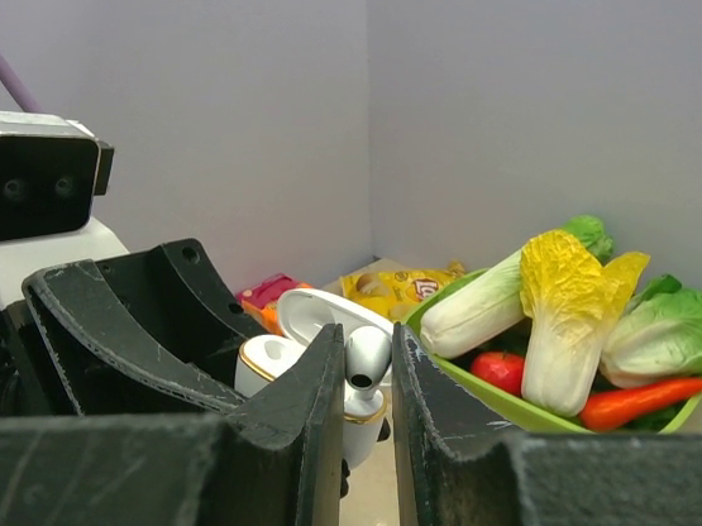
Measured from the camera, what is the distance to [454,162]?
2.781 ft

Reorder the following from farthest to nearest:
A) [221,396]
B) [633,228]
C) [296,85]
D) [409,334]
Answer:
[296,85], [633,228], [221,396], [409,334]

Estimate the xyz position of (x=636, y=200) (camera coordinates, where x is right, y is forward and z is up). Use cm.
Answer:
(38.1, 64.5, 8.4)

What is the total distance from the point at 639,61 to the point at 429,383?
2.166ft

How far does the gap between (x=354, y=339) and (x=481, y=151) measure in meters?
0.72

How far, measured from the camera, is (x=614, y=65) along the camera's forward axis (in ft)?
2.02

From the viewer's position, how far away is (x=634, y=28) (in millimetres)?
587

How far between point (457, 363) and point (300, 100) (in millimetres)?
510

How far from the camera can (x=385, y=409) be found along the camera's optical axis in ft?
0.51

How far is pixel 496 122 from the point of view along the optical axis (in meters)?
0.77

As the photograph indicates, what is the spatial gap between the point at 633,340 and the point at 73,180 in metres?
0.56

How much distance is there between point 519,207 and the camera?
0.78 metres

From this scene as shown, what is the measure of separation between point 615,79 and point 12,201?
66.8cm

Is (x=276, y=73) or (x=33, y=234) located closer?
(x=33, y=234)

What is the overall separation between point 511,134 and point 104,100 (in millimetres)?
569

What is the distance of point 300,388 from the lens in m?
0.09

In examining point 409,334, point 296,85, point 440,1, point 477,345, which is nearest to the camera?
point 409,334

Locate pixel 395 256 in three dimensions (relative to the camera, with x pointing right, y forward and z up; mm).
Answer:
(93, 1039, 14)

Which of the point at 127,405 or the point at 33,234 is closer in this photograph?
the point at 127,405

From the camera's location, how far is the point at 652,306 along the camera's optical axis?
57.1 centimetres

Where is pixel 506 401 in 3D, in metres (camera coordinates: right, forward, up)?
(0.173, 0.543, -0.154)

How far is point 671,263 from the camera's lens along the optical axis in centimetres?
63.7

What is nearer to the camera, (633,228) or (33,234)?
(33,234)
